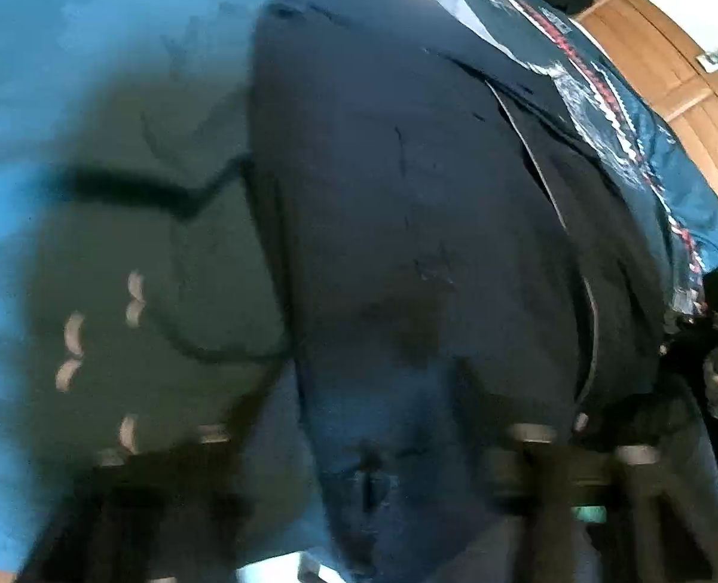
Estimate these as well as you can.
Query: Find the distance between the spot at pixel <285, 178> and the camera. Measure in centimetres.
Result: 14.6 centimetres
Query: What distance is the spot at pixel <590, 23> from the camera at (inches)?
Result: 42.0 inches
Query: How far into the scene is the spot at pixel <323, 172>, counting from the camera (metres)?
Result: 0.156 metres
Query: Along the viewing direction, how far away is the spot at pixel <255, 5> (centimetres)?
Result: 19.6 centimetres
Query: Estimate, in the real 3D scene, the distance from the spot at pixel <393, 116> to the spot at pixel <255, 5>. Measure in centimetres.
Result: 14.0 centimetres
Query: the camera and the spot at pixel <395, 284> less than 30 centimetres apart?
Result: Yep
